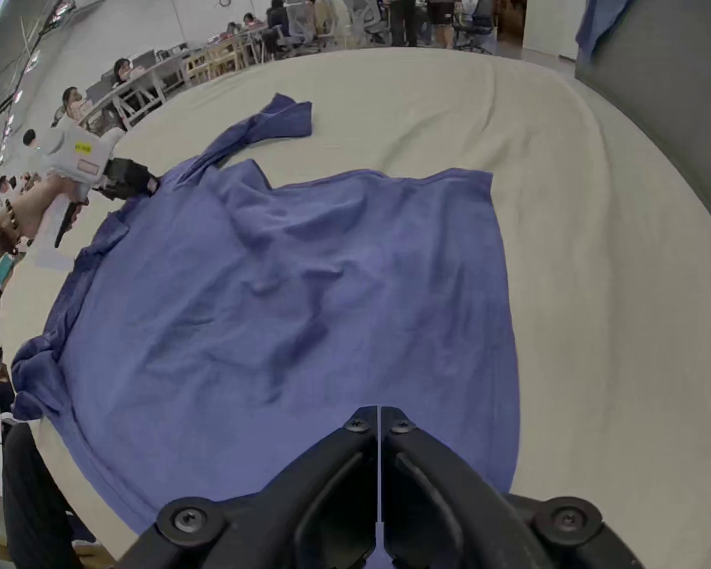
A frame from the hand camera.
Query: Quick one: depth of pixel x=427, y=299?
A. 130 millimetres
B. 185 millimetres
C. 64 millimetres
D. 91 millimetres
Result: B.
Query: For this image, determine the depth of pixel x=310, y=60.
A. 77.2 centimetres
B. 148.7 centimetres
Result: A.
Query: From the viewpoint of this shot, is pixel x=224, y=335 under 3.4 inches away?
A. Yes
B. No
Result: B.
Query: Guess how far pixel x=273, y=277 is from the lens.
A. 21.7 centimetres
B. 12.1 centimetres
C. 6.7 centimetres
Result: A.
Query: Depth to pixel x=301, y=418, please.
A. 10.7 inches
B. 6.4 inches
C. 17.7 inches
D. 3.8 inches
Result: B.
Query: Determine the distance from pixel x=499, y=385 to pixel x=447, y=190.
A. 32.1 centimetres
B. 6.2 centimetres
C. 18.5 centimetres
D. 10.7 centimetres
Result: C.
